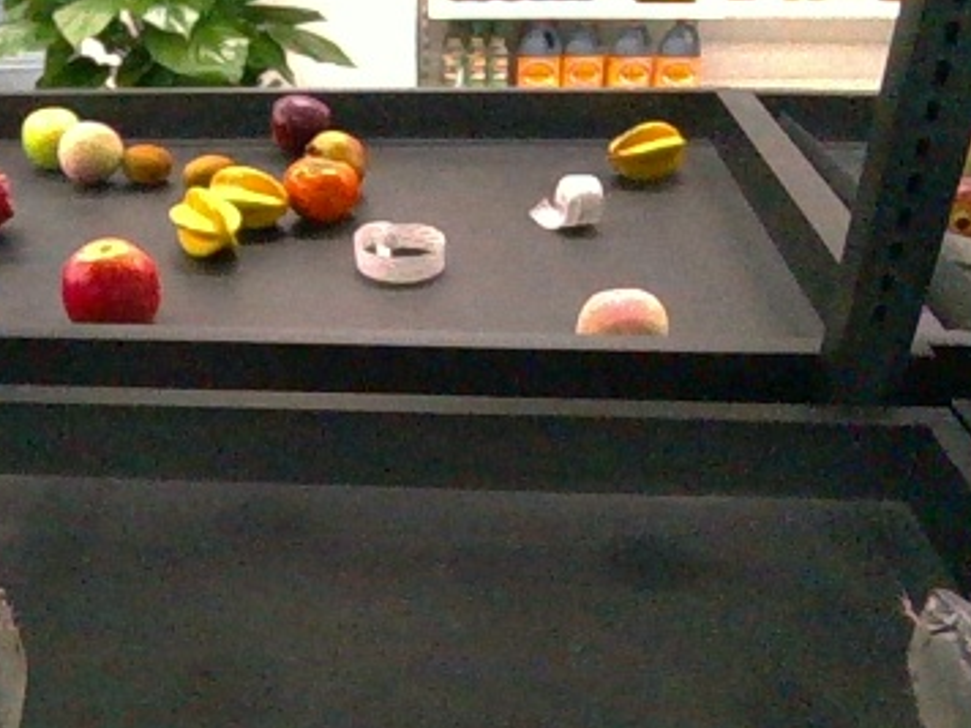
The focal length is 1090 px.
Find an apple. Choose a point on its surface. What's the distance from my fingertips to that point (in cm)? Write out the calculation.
Where the fingertips would meet: at (438, 617), depth ≈ 10.0 cm
Apple: at (113, 284), depth ≈ 100.8 cm
Ahead = object depth − fingertip depth = 100.8 − 10.0 = 90.8 cm
Right of the fingertips ≈ -23.0 cm
Down from the fingertips ≈ -10.5 cm
Total distance = √(ahead² + right² + down²) = √(90.8² + (-23.0)² + (-10.5)²) = 94.3 cm
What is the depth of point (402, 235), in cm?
114.2
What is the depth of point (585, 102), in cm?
143.6
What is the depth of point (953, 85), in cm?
69.3
